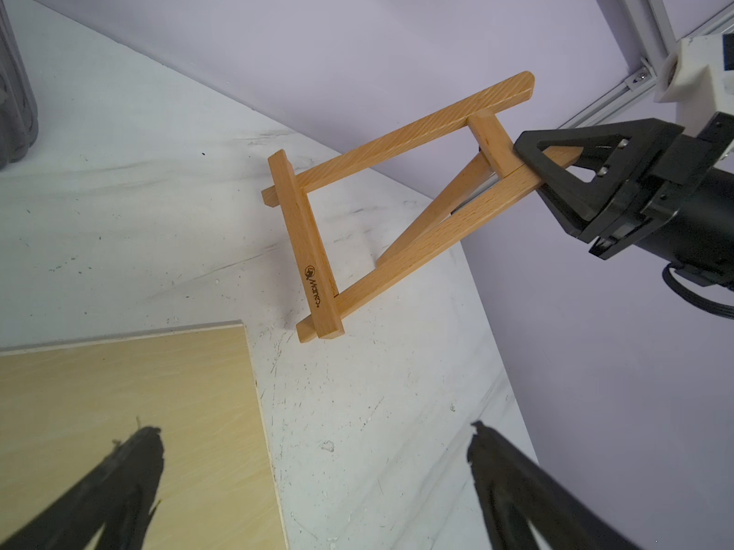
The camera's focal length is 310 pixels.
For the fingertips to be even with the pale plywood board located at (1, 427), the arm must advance 6.7 centimetres.
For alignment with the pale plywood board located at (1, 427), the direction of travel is left.
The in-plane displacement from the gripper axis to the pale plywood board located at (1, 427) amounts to 19.8 centimetres left and 8.0 centimetres down.
